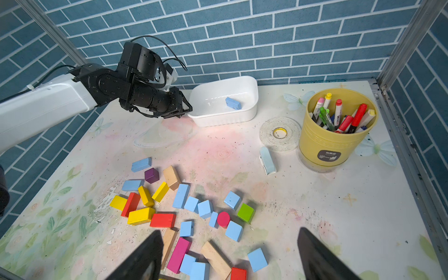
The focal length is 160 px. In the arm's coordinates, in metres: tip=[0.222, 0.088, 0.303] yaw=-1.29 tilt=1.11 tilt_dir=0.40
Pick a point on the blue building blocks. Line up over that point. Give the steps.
Blue building blocks: at (204, 208)
Spot straight below the gripper: (257, 259)
Error right in the image ≈ -0.117 m
Error up in the image ≈ 0.095 m
Image right, in the arm's axes = (cos(yaw), sin(yaw)) = (cos(-1.29), sin(-1.29)) = (0.277, -0.961)
Image up, in the arm's axes = (-sin(yaw), cos(yaw)) = (0.961, 0.277)
Move = error right × image right + error up × image up = -0.117 × (0.277, -0.961) + 0.095 × (0.961, 0.277) = (0.059, 0.139) m
Goal = tip + move = (0.222, 0.088) + (0.059, 0.139) = (0.281, 0.227) m
Distance to move = √(0.059² + 0.139²) = 0.151 m
Lined up before the move (within 0.02 m)? 0.151 ≥ 0.02, so no
